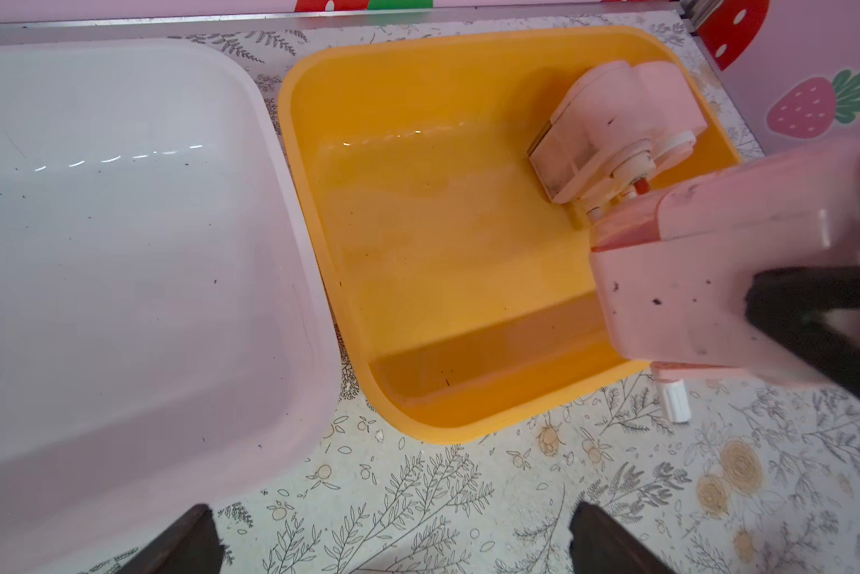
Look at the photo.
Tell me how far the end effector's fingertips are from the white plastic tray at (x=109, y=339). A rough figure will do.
0.23 m
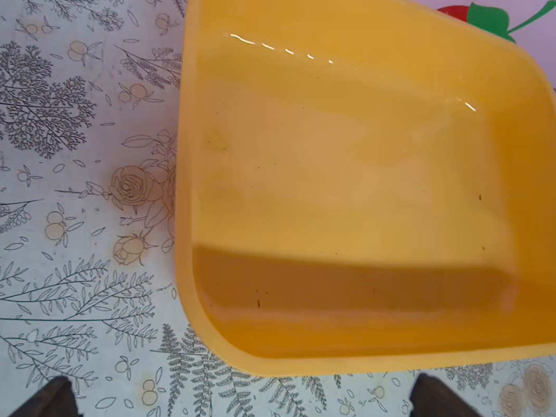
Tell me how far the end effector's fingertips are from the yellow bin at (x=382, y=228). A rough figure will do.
0.23 m
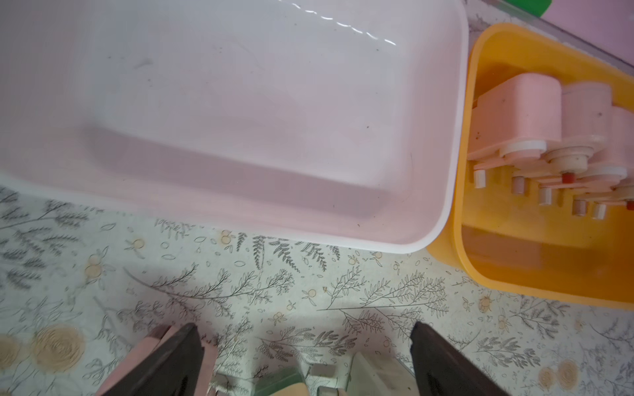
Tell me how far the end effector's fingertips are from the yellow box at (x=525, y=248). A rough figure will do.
0.36 m
